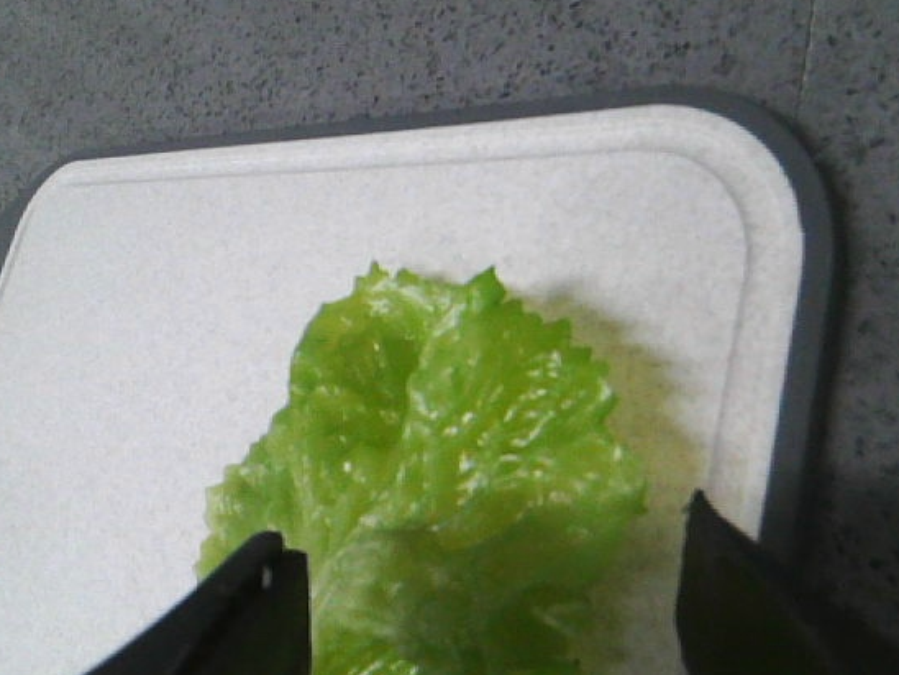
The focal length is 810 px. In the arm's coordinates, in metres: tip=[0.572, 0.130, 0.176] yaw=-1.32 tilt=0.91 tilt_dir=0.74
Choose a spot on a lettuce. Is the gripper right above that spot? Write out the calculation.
Lettuce: pixel (438, 546)
Spot straight below the gripper: (560, 602)
Gap right in the picture: about -0.022 m
Gap up in the picture: about 0.011 m
Picture right, in the arm's axes = (cos(yaw), sin(yaw)) = (cos(-1.32), sin(-1.32)) = (0.248, -0.969)
Picture up, in the arm's axes = (-sin(yaw), cos(yaw)) = (0.969, 0.248)
Move = gap right * picture right + gap up * picture up = -0.022 * (0.248, -0.969) + 0.011 * (0.969, 0.248) = (0.005, 0.024) m
New position = tip + move = (0.572, 0.130) + (0.005, 0.024) = (0.577, 0.154) m
Length of the move = sqrt(0.005^2 + 0.024^2) = 0.025 m
Lined up (within 0.02 m)? 0.025 >= 0.02, so no
